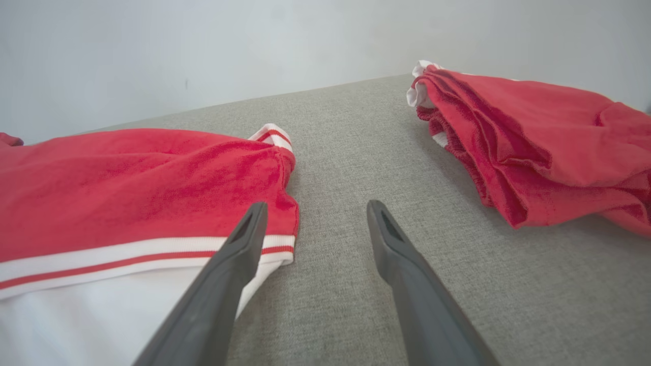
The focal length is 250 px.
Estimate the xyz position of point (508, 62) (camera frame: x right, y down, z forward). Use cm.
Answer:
(40.7, -31.2, 54.4)

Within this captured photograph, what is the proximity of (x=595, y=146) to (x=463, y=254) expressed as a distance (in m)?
0.096

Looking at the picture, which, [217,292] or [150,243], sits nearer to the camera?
[217,292]

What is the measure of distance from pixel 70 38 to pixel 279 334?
60.9cm

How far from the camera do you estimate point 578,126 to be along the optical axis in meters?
0.143

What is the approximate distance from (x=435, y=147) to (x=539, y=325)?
137mm

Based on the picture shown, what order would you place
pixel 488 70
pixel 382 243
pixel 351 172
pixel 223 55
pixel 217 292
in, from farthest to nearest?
pixel 488 70, pixel 223 55, pixel 351 172, pixel 382 243, pixel 217 292

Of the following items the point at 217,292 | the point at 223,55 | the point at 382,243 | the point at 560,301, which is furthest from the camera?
the point at 223,55

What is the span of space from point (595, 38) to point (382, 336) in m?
0.853

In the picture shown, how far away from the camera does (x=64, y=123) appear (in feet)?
1.537

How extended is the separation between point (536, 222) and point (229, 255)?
14.3 cm

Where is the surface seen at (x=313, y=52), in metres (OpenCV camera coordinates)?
(-0.027, -0.286, 0.472)

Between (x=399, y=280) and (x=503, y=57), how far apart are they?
0.678 m

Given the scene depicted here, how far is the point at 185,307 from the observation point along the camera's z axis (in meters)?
0.061

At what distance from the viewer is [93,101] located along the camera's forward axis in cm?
45.7

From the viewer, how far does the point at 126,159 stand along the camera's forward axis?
16.4 cm

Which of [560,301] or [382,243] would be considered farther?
[560,301]

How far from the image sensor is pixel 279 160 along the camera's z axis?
0.173 m

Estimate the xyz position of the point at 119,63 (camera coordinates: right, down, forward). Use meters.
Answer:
(-0.376, -0.248, 0.430)

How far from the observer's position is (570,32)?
0.518m

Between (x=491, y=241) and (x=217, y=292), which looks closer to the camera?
(x=217, y=292)

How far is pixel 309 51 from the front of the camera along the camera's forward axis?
470 mm

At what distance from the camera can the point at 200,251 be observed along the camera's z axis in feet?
0.449
